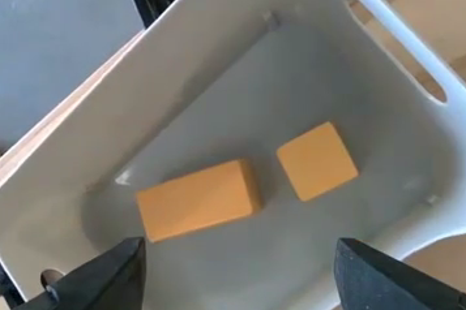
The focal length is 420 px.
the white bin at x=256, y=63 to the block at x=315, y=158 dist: 0.072 m.
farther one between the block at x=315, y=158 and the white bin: The white bin.
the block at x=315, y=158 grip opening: 0.030 m.
